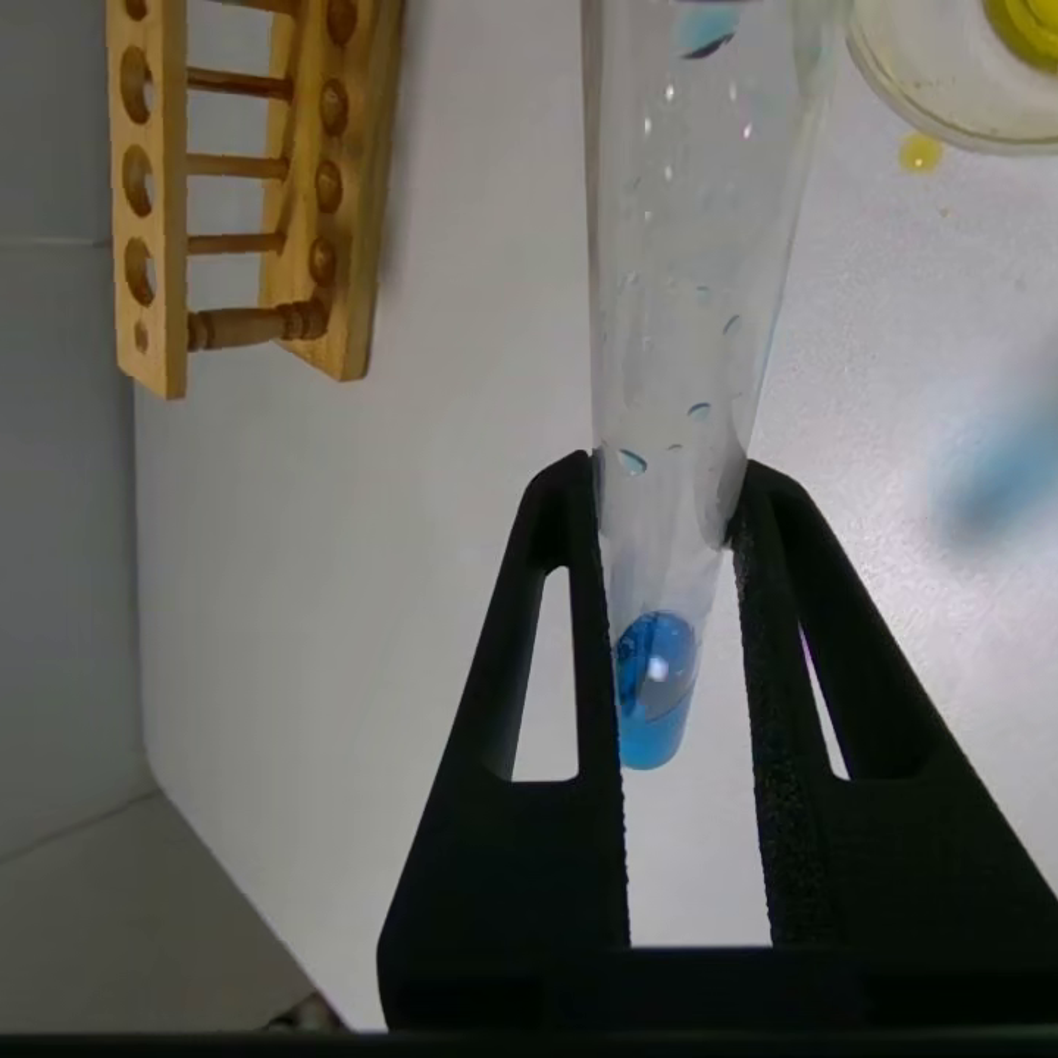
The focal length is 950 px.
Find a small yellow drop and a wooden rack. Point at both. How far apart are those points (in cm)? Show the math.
Small yellow drop: pixel (922, 149), depth ≈ 22.5 cm
Wooden rack: pixel (321, 166), depth ≈ 36.4 cm
Difference across the image ≈ 18.9 cm
Depth difference = 36.4 - 22.5 = 13.9 cm
Total distance = √(difference across the image² + depth difference²) = √(18.9² + 13.9²) = 23.5 cm
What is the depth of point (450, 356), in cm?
35.9
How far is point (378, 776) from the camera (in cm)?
47.0
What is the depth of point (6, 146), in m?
0.465
